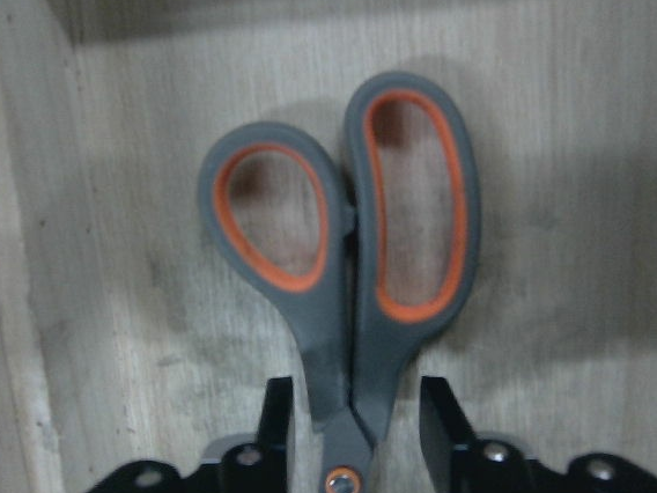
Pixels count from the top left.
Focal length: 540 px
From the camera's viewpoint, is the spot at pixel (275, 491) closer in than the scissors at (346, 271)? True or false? true
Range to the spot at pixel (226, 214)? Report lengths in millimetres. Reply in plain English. The distance between the lens and the spot at pixel (226, 214) is 149 millimeters.
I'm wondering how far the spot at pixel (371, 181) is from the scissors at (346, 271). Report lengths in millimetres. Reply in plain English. The straight-line distance between the scissors at (346, 271) and the spot at pixel (371, 181) is 27 millimeters.
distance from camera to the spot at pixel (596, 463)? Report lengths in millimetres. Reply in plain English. The spot at pixel (596, 463) sits 101 millimeters from the camera.
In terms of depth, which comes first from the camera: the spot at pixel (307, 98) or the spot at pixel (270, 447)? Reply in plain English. Out of the spot at pixel (307, 98) and the spot at pixel (270, 447), closest to the camera is the spot at pixel (270, 447).
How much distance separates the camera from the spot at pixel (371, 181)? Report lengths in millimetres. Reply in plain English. The spot at pixel (371, 181) appears at a camera distance of 143 millimeters.
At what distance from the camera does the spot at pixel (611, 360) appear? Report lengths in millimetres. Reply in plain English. From where the picture was taken, the spot at pixel (611, 360) is about 166 millimeters away.
